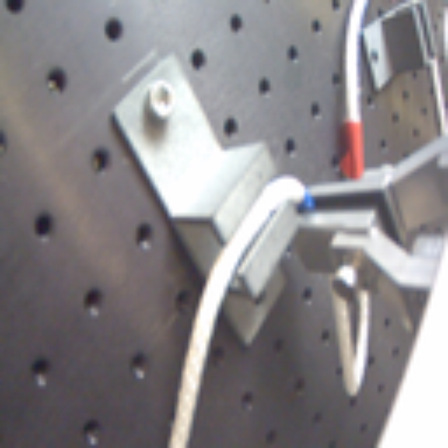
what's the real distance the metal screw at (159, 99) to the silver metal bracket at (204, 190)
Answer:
29 mm
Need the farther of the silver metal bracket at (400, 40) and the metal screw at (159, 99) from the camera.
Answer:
The silver metal bracket
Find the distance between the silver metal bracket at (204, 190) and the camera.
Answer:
123 mm
